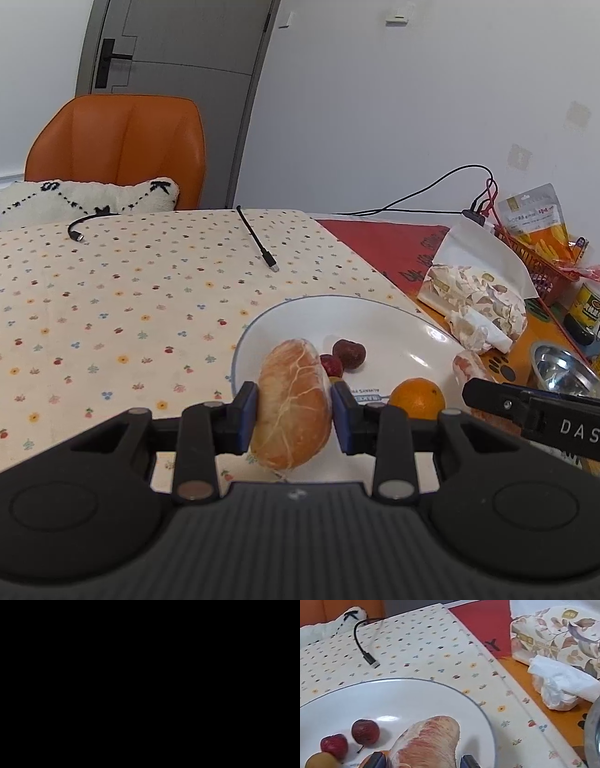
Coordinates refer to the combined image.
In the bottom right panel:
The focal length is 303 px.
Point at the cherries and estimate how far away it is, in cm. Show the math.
Pixel: (365, 731)
Edge pixels: (351, 733), (379, 733)
Size in pixels = 379 - 351 = 28 px
Physical size ≈ 2.5 cm
Distance from the camera = focal length × physical size / size in pixels = 303 × 2.5 / 28 = 27.1 cm
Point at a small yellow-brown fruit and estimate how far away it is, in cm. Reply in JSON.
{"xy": [321, 765], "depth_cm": 22.3}
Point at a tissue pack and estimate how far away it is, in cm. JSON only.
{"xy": [574, 639], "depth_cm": 25.9}
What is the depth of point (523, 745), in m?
0.23
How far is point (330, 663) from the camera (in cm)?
45.2
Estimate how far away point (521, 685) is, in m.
0.30
